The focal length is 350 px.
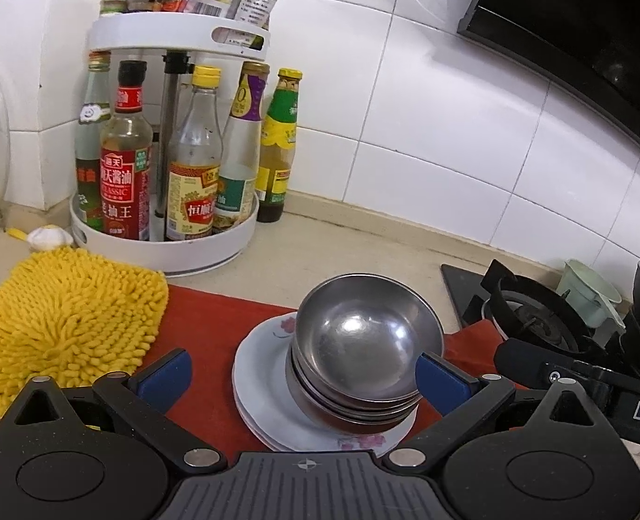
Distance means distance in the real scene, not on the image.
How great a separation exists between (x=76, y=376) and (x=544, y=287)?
27.85 inches

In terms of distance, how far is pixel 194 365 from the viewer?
314 mm

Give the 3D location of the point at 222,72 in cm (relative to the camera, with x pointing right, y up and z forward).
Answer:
(-17.2, 34.1, 54.8)

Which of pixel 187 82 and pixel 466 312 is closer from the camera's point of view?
pixel 187 82

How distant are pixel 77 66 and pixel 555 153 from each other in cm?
85.9

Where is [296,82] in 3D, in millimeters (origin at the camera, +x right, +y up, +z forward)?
(-36, 284, 504)

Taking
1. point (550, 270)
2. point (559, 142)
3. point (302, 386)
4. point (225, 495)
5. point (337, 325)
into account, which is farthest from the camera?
point (550, 270)

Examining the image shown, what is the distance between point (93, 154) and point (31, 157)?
5.41 inches

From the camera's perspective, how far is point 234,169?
16.72 inches

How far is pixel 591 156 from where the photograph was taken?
0.551m

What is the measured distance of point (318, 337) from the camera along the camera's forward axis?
25.9cm

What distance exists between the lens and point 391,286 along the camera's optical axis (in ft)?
0.934

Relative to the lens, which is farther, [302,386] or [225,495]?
[302,386]

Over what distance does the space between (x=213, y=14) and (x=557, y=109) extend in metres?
0.624

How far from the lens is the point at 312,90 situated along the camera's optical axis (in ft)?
1.841

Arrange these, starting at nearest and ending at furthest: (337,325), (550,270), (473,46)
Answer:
(337,325) < (473,46) < (550,270)

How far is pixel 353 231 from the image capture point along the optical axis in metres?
0.670

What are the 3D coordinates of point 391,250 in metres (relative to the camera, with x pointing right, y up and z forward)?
(0.134, 0.018, 0.641)

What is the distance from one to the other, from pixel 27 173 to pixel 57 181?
0.054 metres

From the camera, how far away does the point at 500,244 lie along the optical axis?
2.228 ft

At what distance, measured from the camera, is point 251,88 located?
0.381 meters

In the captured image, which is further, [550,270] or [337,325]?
[550,270]

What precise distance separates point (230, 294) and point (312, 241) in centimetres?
21.0
